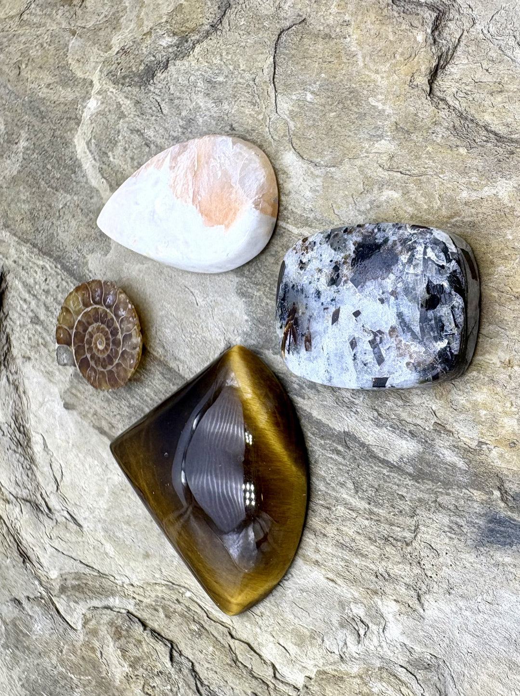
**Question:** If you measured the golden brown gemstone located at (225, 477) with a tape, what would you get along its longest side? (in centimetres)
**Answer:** It's 4.0 cm long.

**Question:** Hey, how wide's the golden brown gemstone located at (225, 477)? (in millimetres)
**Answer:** Around 29 mm, I'd say.

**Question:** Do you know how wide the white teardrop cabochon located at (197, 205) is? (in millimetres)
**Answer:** I'd estimate 22 mm.

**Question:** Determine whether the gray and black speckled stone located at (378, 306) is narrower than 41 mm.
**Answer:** yep

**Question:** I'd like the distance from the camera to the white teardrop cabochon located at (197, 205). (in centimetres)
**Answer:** It's about 15.4 cm away.

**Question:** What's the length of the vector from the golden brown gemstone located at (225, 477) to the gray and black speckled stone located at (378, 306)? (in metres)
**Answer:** Straight line: 0.039 m.

